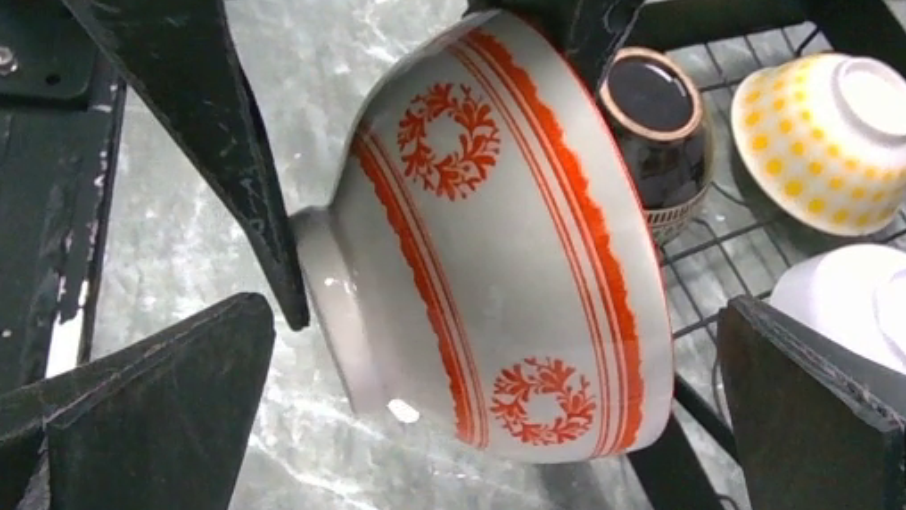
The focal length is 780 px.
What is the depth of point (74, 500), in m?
0.086
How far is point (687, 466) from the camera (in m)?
0.310
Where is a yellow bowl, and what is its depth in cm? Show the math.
Position in the image: (828, 107)
Edge pixels: (826, 54), (826, 230)
Size in the image = 230 - 54 = 176 px
True size ≈ 10.1 cm
Depth = focal length × true size / size in the image = 780 × 10.1 / 176 = 44.8 cm
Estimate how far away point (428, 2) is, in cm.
46.5
